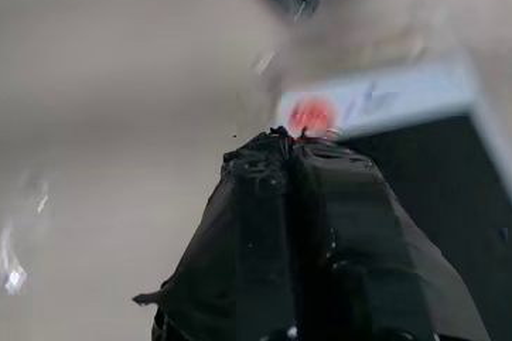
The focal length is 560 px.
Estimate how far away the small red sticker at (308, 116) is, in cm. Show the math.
Real size ~ 1.3 cm
Opposite edges: (289, 116), (335, 116)
Size in pixels = 335 - 289 = 46 px
Depth = focal length * real size / size in pixels = 560 * 1.3 / 46 = 15.8 cm
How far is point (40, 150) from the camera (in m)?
0.17
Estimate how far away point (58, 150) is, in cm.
16.7
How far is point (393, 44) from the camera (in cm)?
16.6
